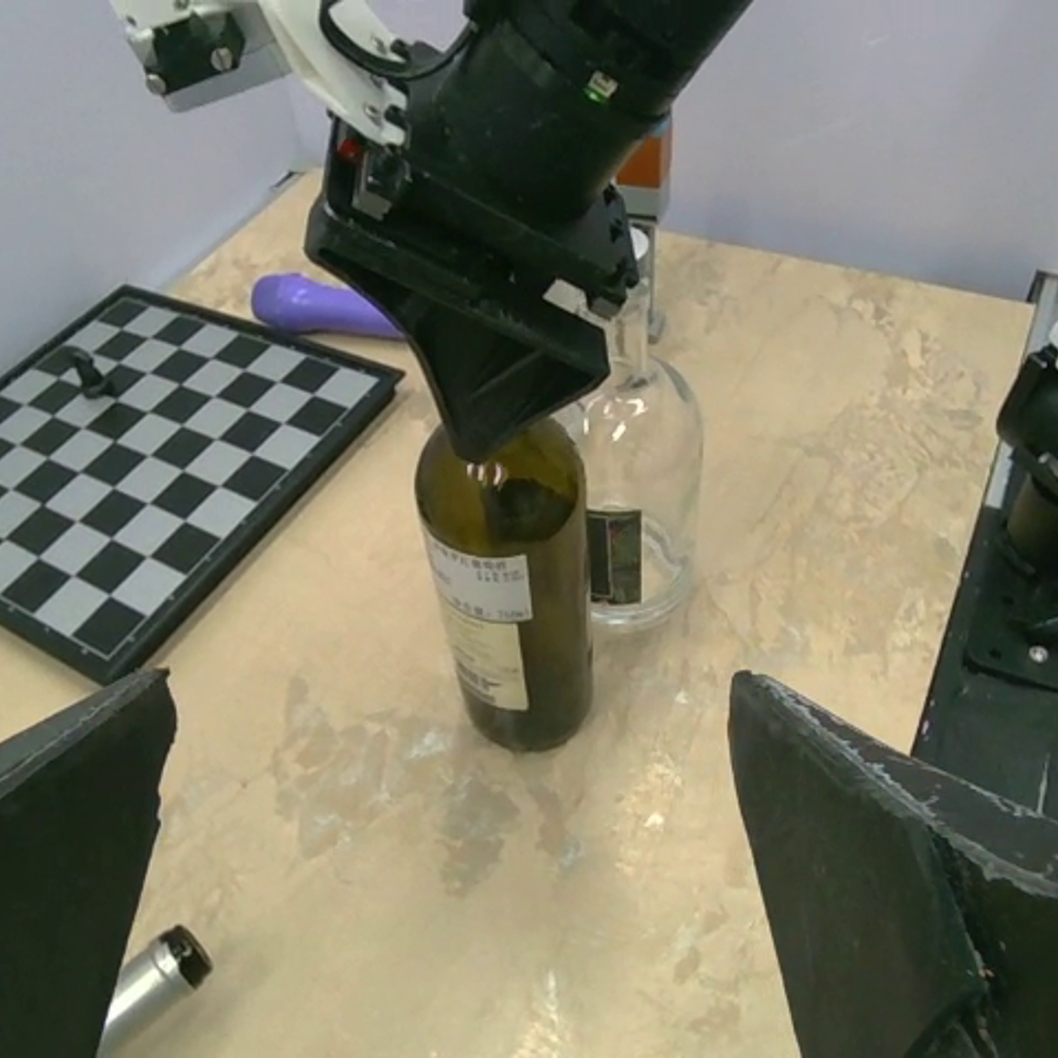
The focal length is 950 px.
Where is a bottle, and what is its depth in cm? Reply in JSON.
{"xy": [501, 505], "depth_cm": 38.6}
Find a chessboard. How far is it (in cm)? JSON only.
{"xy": [98, 486], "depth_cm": 67.9}
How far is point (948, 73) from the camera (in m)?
0.678
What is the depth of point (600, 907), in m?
0.469
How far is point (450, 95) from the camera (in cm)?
26.1
